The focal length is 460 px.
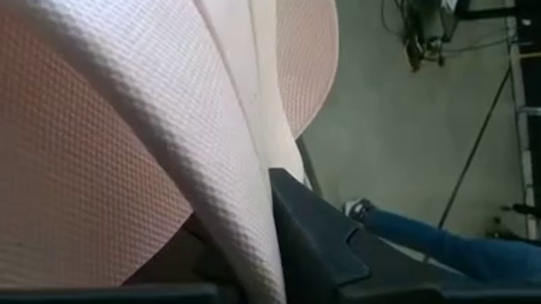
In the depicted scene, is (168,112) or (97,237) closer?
(168,112)

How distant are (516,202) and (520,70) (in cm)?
117.1

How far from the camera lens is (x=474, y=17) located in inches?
114.90

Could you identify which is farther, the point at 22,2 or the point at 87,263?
the point at 87,263

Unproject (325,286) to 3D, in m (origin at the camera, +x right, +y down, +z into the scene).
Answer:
(0.007, 0.018, 0.064)

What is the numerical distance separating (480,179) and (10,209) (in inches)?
150.13

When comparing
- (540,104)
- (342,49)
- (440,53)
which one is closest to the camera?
(342,49)

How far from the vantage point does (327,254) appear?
0.068m

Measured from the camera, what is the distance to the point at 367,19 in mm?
2218

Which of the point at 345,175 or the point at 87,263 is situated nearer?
the point at 87,263

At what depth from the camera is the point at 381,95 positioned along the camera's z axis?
93.07 inches

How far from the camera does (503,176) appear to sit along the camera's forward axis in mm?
4057

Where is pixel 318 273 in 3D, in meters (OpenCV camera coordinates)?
(0.007, 0.017, 0.068)

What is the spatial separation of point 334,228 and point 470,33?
3.406 meters

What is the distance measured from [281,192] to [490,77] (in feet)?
13.607

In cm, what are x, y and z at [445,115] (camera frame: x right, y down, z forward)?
(111.6, -24.0, 307.1)

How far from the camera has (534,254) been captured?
1.606 m

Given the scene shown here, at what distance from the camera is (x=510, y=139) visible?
4174mm

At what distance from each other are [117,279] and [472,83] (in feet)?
12.147

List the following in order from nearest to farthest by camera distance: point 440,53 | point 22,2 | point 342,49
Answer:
point 22,2 → point 342,49 → point 440,53

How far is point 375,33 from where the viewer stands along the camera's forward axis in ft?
7.512

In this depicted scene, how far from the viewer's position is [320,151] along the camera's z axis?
196.9 cm

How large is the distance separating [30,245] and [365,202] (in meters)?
2.152
